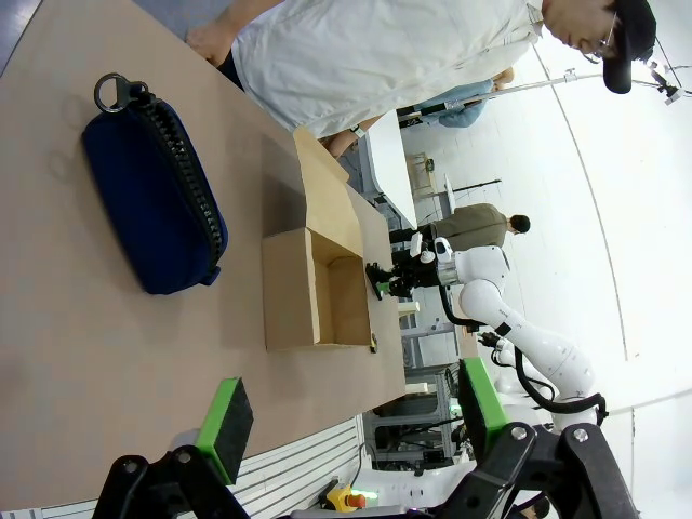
How far back from the lens is the spot at (368, 143)?
52.5 inches
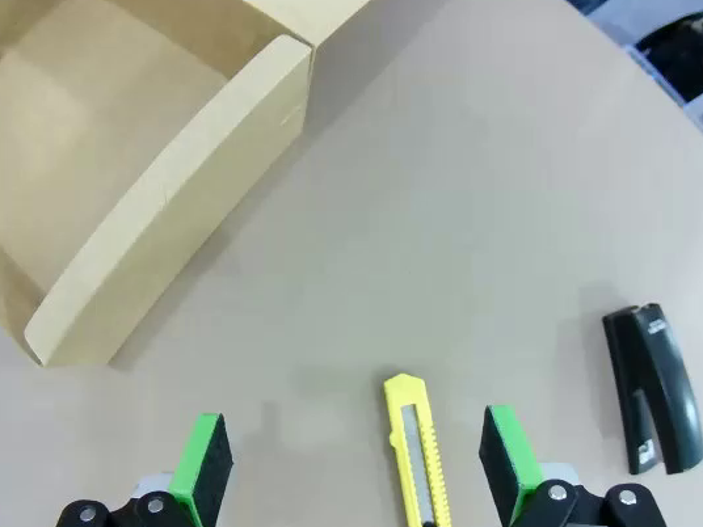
How far back from the lens is the spot at (11, 278)?
8.8 inches
